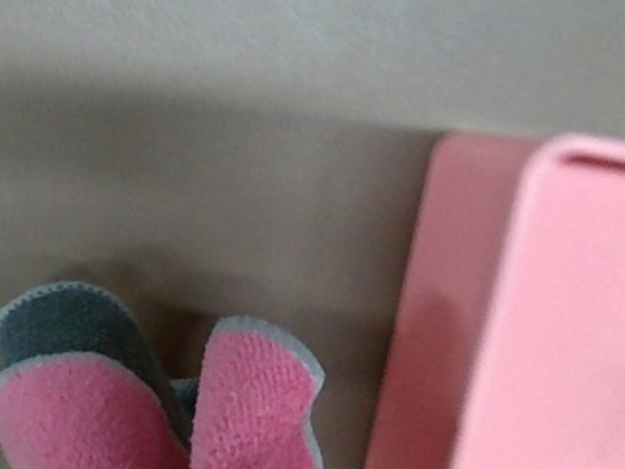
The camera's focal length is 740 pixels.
> Does the point at (x=219, y=121) sit beyond the 5 in mark from the camera? Return a boolean.
true
> Please give distance of the point at (x=117, y=406) from the point at (x=223, y=309). No need to be exact.
~5 in
> Estimate how far from the lens the point at (x=117, y=406) is. No need to be exact.
About 7 in.
> Of the point at (x=277, y=309) and the point at (x=457, y=161), which lies nearer to the camera?
Pretty sure it's the point at (x=457, y=161).
> Based on this photo, what's the distance between the point at (x=219, y=121) and the point at (x=457, y=161)? No need to be exact.
It comes to 4 in.
> I'd like the distance from the camera to the point at (x=301, y=117). No need to be exact.
Depth: 11 in.
> Can you tell how far the point at (x=370, y=138) is from the camera? No need to be exact.
The camera is 12 in from the point at (x=370, y=138).
